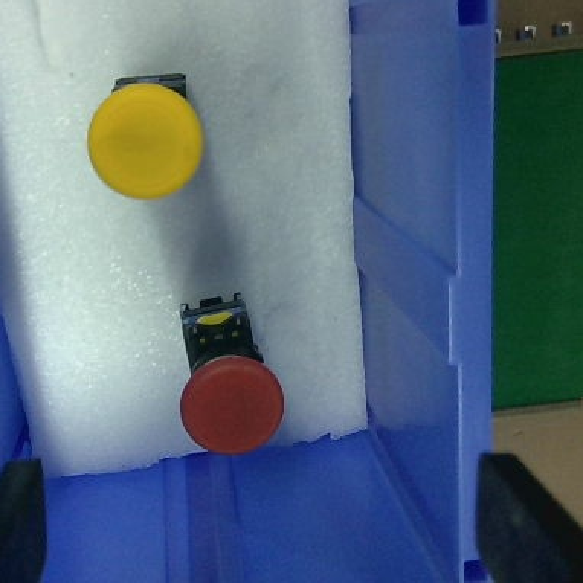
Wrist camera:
[request] After img = np.flipud(img), which side of the yellow button at pixel (145, 132) is the red cap at pixel (234, 396) on, left or right?
[reply] right
[request] If you tore the picture into two strips with a vertical tear separating the yellow button at pixel (145, 132) from the red cap at pixel (234, 396), which strip would the red cap at pixel (234, 396) be on, the right or left strip?
[reply] right
[request] If a banner gradually covered the image from the bottom up, which of the yellow button at pixel (145, 132) or the red cap at pixel (234, 396) would be hidden first?
[reply] the red cap
